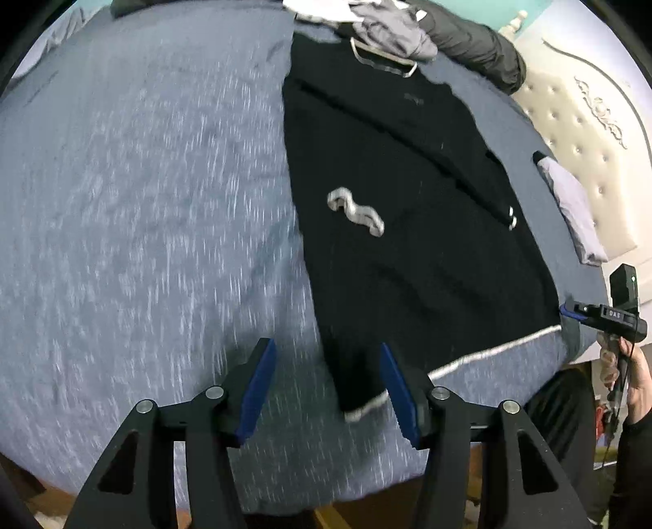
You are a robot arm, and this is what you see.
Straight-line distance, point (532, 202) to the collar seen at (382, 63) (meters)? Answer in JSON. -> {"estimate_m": 0.458}
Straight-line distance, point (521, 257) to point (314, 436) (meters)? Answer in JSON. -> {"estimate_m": 0.379}
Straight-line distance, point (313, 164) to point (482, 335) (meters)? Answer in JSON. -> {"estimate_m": 0.248}
